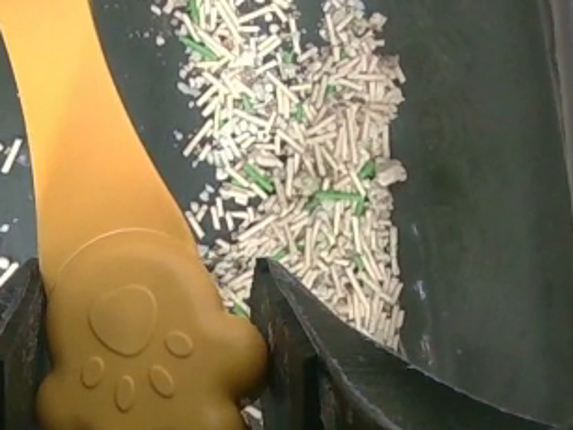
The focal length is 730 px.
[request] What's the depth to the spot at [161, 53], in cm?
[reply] 21.0
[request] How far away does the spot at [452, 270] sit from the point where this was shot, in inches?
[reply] 9.2
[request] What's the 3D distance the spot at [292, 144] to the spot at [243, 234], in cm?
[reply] 3.1
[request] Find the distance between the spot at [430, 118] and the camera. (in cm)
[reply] 23.3
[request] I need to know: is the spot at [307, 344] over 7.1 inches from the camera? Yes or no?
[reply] no
